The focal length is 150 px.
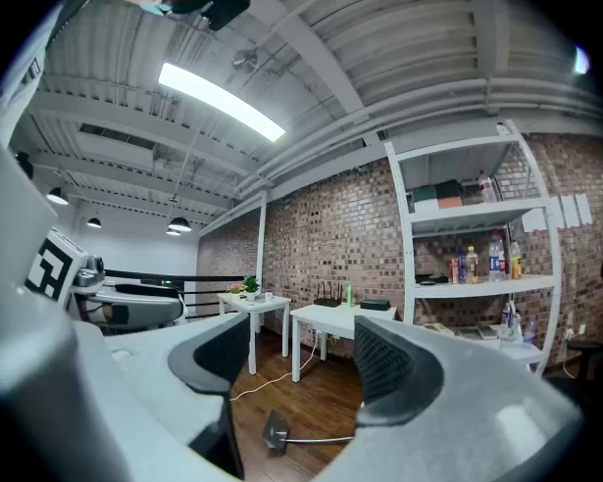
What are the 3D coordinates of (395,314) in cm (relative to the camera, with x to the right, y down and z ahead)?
(89.4, 70.2, 119.0)

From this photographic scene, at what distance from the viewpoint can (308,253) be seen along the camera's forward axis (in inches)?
77.74

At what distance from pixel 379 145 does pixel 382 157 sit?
0.191 m

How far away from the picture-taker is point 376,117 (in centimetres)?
138.2

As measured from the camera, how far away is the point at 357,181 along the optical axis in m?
1.664

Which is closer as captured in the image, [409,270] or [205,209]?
[409,270]

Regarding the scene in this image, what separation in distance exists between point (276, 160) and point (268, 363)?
8.394 feet

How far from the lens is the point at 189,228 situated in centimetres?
279.3

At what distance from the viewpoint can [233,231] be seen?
3.518 meters

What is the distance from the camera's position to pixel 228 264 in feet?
11.331

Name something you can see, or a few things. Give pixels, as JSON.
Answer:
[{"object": "dustpan", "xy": [275, 433]}]

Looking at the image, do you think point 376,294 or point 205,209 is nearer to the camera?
point 376,294

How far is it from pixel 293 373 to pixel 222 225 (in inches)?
164.69

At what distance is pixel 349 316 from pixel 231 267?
3.038m

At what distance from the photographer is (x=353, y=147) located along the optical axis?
1.767 meters

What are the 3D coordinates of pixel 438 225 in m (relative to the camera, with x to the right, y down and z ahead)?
(0.980, -0.110, 0.839)

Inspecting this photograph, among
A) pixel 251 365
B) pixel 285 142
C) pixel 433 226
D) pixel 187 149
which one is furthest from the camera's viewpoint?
pixel 285 142

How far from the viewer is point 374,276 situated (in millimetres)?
1396
